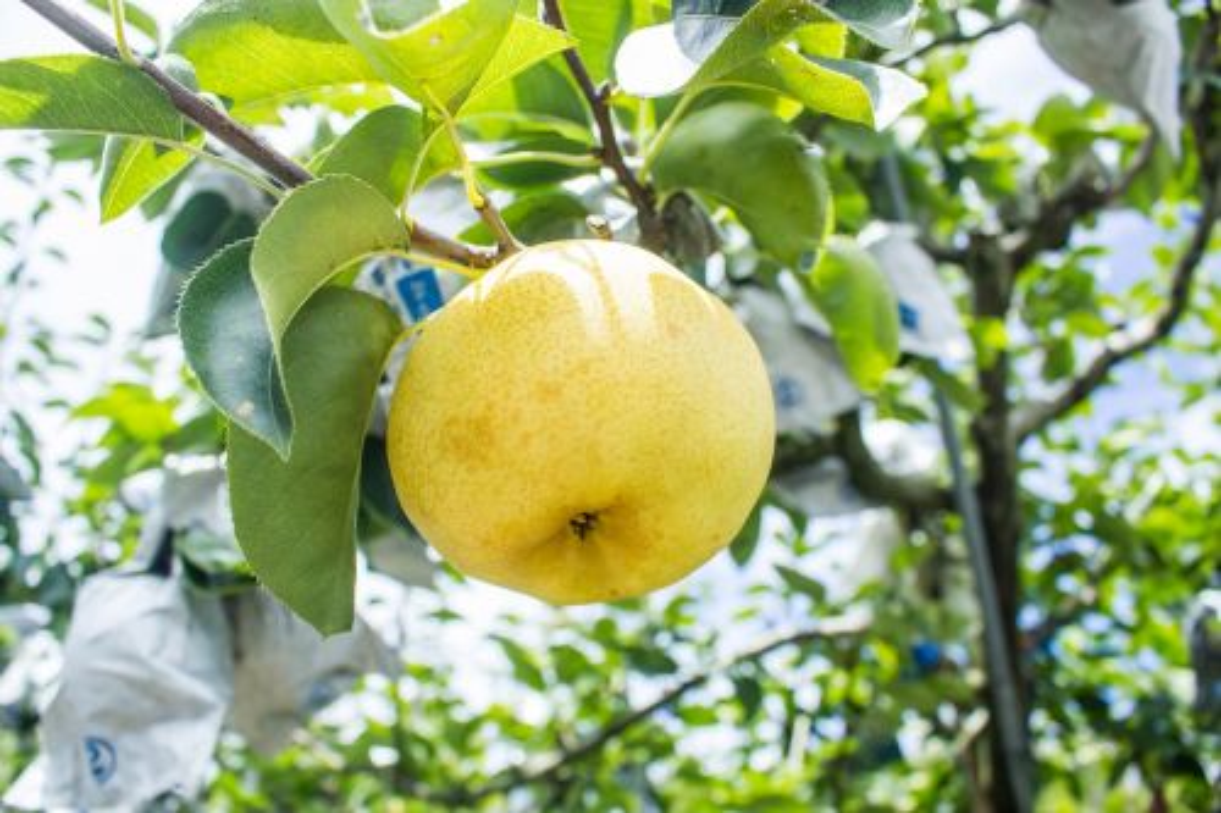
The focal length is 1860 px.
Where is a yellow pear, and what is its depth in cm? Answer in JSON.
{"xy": [582, 426], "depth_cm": 43.2}
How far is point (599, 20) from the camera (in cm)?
56.4
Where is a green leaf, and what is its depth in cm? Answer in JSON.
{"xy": [318, 462], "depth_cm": 47.8}
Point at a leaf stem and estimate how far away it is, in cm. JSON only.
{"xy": [474, 189], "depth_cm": 49.3}
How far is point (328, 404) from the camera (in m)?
0.48
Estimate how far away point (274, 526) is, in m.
0.48
